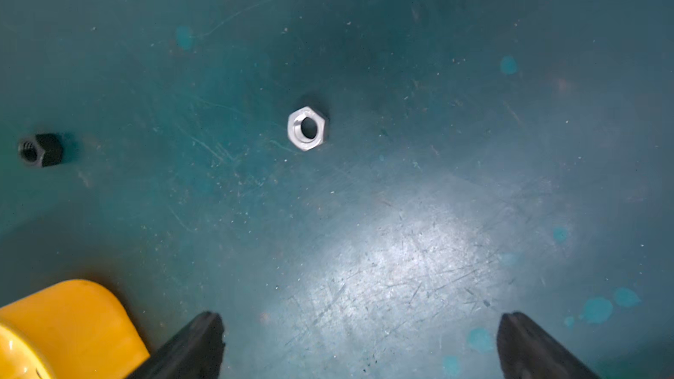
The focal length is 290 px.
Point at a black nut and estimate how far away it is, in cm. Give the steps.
Position in the image: (40, 150)
Edges: (38, 134), (43, 167)
Apparent size = sqrt((43 - 38)^2 + (167 - 134)^2) = 33 px
Physical size ≈ 2.4 cm
Distance from the camera = focal length * physical size / apparent size = 290 * 2.4 / 33 = 21.1 cm
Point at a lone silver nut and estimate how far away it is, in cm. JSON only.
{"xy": [308, 128], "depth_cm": 19.3}
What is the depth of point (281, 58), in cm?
19.0
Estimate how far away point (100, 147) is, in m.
0.224
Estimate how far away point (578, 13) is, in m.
0.160
